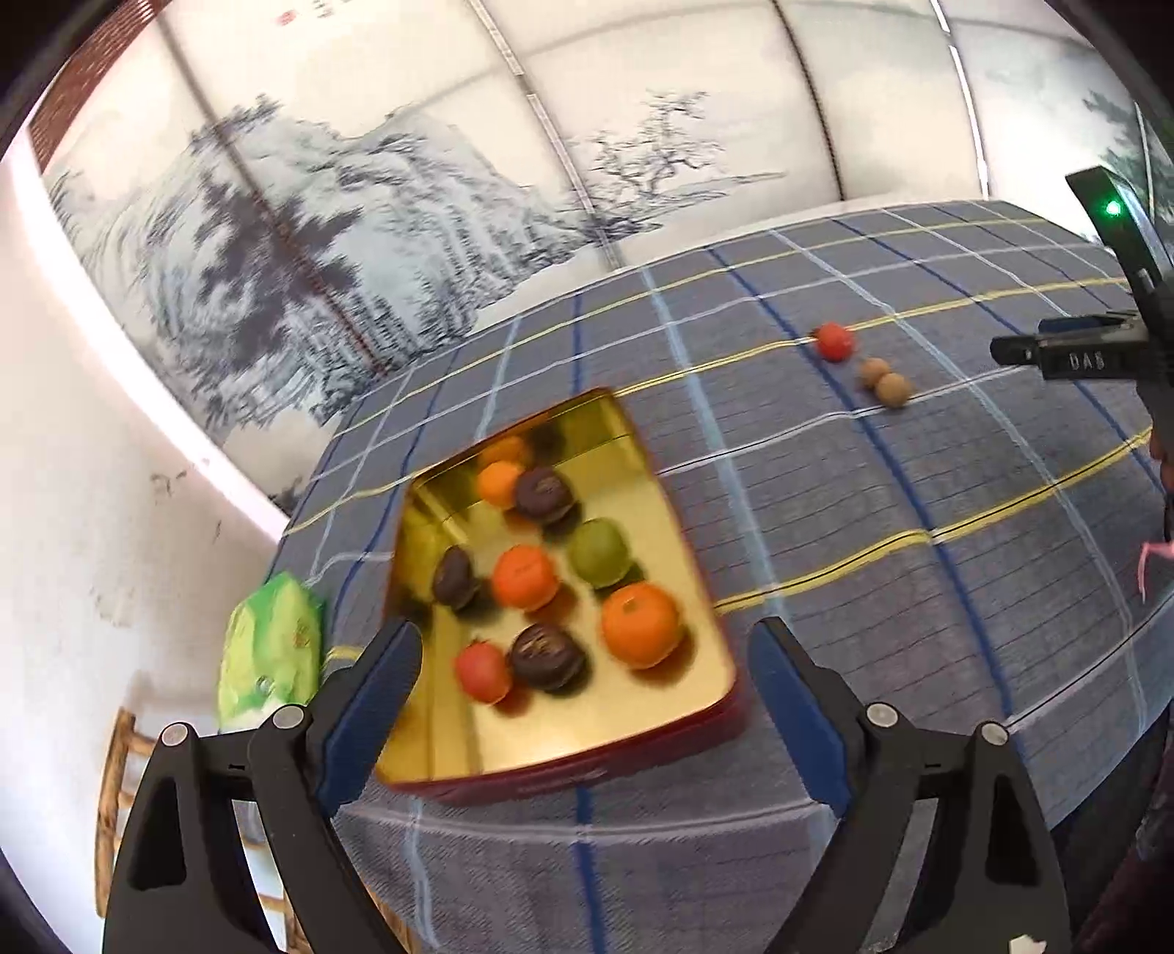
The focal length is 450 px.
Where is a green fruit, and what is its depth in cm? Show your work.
Position in the image: (601, 558)
Edges: (571, 562), (626, 544)
Size in pixels = sqrt((626 - 571)**2 + (562 - 544)**2) = 58 px
Real size ~ 3.2 cm
Distance from the camera = focal length * real size / size in pixels = 450 * 3.2 / 58 = 24.8 cm
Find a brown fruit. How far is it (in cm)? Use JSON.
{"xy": [894, 389], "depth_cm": 24.0}
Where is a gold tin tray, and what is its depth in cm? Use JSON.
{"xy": [446, 740], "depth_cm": 22.5}
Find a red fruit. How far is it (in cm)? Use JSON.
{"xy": [483, 671], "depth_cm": 22.0}
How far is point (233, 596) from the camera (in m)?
0.824
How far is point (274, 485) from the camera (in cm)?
92.8
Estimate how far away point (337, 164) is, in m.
0.526
